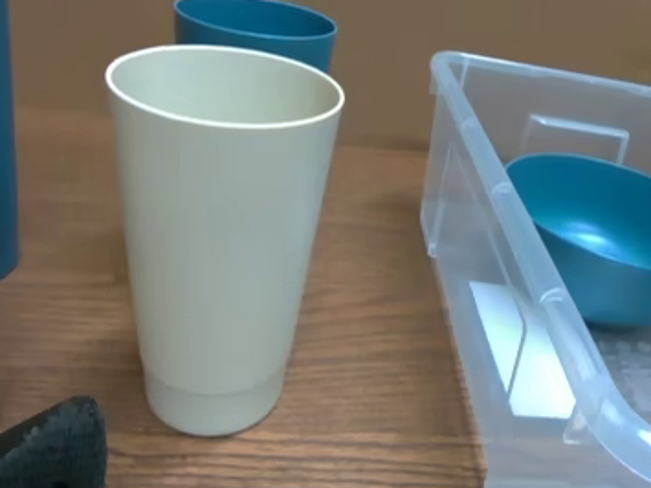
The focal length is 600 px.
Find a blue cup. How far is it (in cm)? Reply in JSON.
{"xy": [206, 28], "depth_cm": 29.9}
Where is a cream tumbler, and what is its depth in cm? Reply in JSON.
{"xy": [209, 342], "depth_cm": 24.9}
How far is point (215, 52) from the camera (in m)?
0.262
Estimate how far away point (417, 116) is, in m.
0.616
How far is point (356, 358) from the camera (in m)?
0.351
